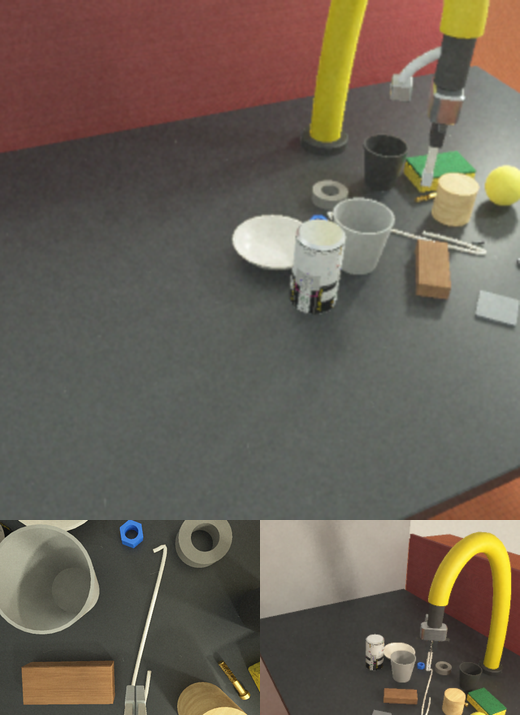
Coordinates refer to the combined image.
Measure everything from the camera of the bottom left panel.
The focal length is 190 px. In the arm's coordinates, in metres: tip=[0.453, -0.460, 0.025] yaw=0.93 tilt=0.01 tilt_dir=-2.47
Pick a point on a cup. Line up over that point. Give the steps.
Cup: at (45, 579)
Spot straight below the gripper: (136, 657)
Error right in the image ≈ -0.107 m
Error up in the image ≈ 0.098 m
Image right, in the arm's axes = (cos(yaw), sin(yaw)) = (cos(0.93), sin(0.93)) = (0.598, 0.802)
Image up, in the arm's axes = (-sin(yaw), cos(yaw)) = (-0.802, 0.598)
Move = error right * image right + error up * image up = -0.107 * (0.598, 0.802) + 0.098 * (-0.802, 0.598) = (-0.143, -0.027) m
Goal = tip + move = (0.453, -0.460) + (-0.143, -0.027) = (0.310, -0.487) m
Length of the move = sqrt((-0.143)^2 + (-0.027)^2) = 0.146 m
Lined up to begin with (within 0.02 m)? 0.146 >= 0.02, so no
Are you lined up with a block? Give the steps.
Block: at (68, 682)
Spot straight below the gripper: (136, 657)
Error right in the image ≈ -0.080 m
Error up in the image ≈ -0.023 m
Image right, in the arm's axes = (cos(yaw), sin(yaw)) = (cos(0.93), sin(0.93)) = (0.598, 0.802)
Image up, in the arm's axes = (-sin(yaw), cos(yaw)) = (-0.802, 0.598)
Move = error right * image right + error up * image up = -0.080 * (0.598, 0.802) + (-0.023) * (-0.802, 0.598) = (-0.029, -0.078) m
Goal = tip + move = (0.453, -0.460) + (-0.029, -0.078) = (0.424, -0.538) m
Length of the move = sqrt((-0.029)^2 + (-0.078)^2) = 0.083 m
Lined up (within 0.02 m)? 0.083 >= 0.02, so no
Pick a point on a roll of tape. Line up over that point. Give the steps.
Roll of tape: at (217, 535)
Spot straight below the gripper: (136, 657)
Error right in the image ≈ 0.094 m
Error up in the image ≈ 0.146 m
Image right, in the arm's axes = (cos(yaw), sin(yaw)) = (cos(0.93), sin(0.93)) = (0.598, 0.802)
Image up, in the arm's axes = (-sin(yaw), cos(yaw)) = (-0.802, 0.598)
Move = error right * image right + error up * image up = 0.094 * (0.598, 0.802) + 0.146 * (-0.802, 0.598) = (-0.061, 0.163) m
Goal = tip + move = (0.453, -0.460) + (-0.061, 0.163) = (0.392, -0.297) m
Length of the move = sqrt((-0.061)^2 + 0.163^2) = 0.174 m
Lined up to begin with (within 0.02 m)? 0.174 >= 0.02, so no
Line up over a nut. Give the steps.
Nut: at (129, 527)
Spot straight below the gripper: (136, 657)
Error right in the image ≈ -0.007 m
Error up in the image ≈ 0.160 m
Image right, in the arm's axes = (cos(yaw), sin(yaw)) = (cos(0.93), sin(0.93)) = (0.598, 0.802)
Image up, in the arm's axes = (-sin(yaw), cos(yaw)) = (-0.802, 0.598)
Move = error right * image right + error up * image up = -0.007 * (0.598, 0.802) + 0.160 * (-0.802, 0.598) = (-0.133, 0.090) m
Goal = tip + move = (0.453, -0.460) + (-0.133, 0.090) = (0.320, -0.370) m
Length of the move = sqrt((-0.133)^2 + 0.090^2) = 0.161 m
Lined up to begin with (within 0.02 m)? 0.161 >= 0.02, so no
